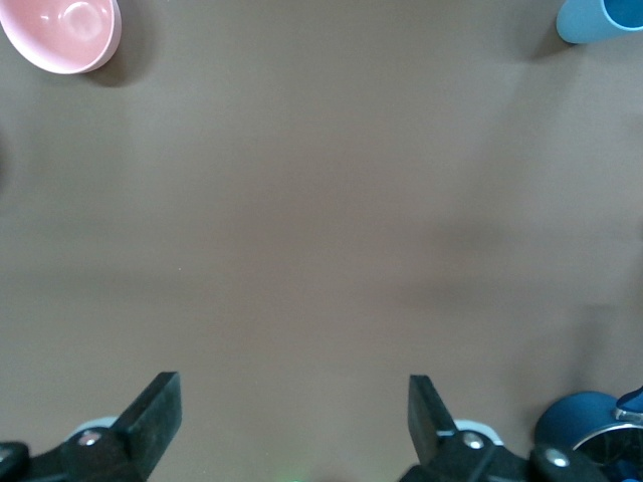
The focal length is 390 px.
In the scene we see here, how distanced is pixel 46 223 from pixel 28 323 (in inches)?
6.68

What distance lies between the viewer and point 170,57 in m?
0.503

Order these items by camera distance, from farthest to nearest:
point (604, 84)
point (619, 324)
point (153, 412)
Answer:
point (619, 324), point (604, 84), point (153, 412)

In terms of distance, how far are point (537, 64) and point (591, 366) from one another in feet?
1.489

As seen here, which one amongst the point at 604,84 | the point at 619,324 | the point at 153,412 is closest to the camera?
the point at 153,412

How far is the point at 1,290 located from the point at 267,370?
1.392 feet

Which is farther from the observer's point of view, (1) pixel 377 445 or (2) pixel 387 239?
(1) pixel 377 445

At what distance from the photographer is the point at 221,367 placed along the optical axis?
61.0 centimetres

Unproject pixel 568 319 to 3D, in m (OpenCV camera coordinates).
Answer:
(0.366, 0.116, 0.578)

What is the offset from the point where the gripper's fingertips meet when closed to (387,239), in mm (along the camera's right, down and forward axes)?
(101, -64, 391)

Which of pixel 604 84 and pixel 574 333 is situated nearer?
pixel 604 84

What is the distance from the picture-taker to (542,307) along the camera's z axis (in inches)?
22.64

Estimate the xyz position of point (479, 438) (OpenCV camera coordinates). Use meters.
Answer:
(0.041, 0.052, 0.103)

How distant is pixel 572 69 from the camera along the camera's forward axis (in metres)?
0.496

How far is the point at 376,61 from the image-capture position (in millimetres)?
499

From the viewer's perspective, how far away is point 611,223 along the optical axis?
542 millimetres

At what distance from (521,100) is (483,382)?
418 mm

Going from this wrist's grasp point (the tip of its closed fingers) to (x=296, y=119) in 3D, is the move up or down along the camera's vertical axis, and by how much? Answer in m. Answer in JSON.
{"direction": "up", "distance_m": 0.223}

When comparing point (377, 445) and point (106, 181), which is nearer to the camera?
point (106, 181)

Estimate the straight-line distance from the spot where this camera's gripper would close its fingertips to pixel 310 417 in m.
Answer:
0.516

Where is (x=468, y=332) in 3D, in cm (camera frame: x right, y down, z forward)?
(21.9, 13.7, 58.7)

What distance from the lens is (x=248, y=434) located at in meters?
0.639

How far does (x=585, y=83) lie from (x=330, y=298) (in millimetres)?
446

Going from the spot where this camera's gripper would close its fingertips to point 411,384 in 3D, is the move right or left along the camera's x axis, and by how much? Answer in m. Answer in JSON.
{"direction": "right", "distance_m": 0.043}

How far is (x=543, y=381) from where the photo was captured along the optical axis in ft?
1.980

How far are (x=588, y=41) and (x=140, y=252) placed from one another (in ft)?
2.133

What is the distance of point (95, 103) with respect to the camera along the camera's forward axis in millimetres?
520
